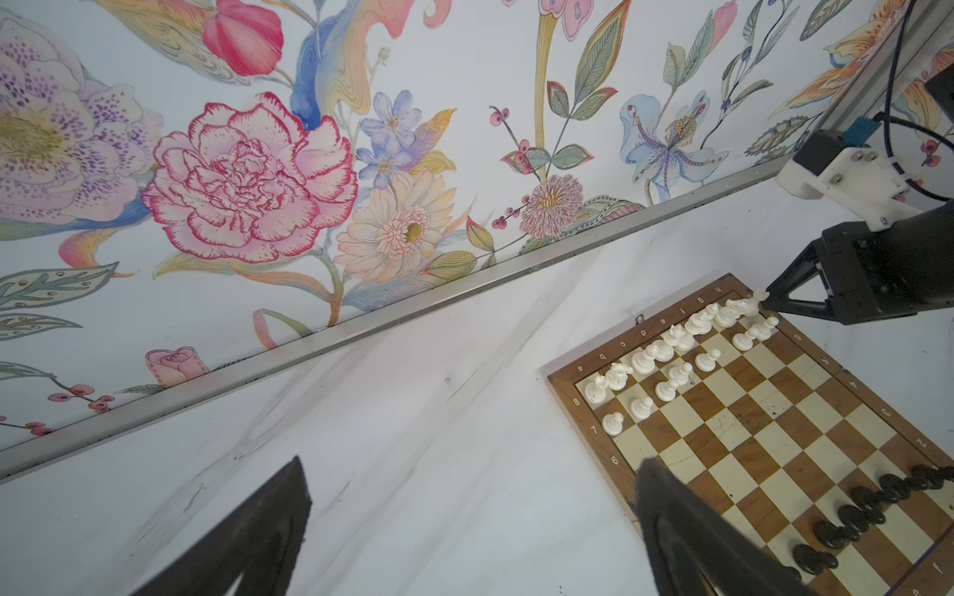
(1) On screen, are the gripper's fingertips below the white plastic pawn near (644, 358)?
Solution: yes
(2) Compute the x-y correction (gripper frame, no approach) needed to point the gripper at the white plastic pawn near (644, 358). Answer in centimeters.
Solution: 16.1 cm to the right / 10.3 cm down
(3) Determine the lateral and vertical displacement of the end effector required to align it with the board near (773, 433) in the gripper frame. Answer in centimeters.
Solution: 25.1 cm to the right / 13.5 cm down
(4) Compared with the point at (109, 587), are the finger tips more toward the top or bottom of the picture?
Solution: top
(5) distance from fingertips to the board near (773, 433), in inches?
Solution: roughly 12.4 in
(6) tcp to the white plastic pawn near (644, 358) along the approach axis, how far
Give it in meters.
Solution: roughly 0.186 m
